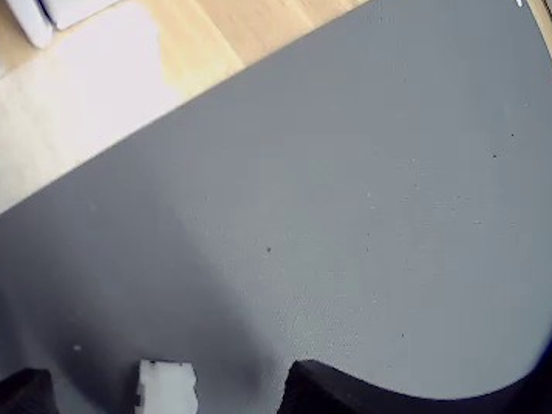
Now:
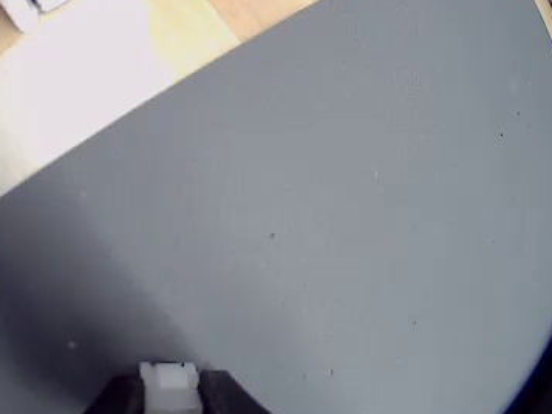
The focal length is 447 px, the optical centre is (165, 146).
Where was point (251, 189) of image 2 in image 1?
[251, 205]
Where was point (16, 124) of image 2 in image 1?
[29, 137]
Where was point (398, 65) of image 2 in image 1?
[395, 89]
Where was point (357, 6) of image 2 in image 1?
[358, 32]
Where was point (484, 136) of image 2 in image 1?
[478, 157]
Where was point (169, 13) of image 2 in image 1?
[178, 35]
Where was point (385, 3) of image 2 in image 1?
[386, 28]
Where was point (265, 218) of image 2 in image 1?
[263, 233]
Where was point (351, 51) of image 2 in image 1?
[351, 76]
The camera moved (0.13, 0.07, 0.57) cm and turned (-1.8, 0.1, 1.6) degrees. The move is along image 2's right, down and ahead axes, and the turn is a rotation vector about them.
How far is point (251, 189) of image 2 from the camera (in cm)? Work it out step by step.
Match in image 1: (251, 205)
Lens distortion: small
Without the rotation = (251, 205) rotated by (1.8, -0.1, -1.6) degrees = (251, 188)
Parallax in y = 188 - 189 = -1 px, too small to triangulate
Estimated depth ≈ 9.3 cm
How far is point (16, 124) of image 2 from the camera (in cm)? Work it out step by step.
Match in image 1: (29, 137)
Lens distortion: too large to triangulate
Estimated depth ≈ 9.4 cm
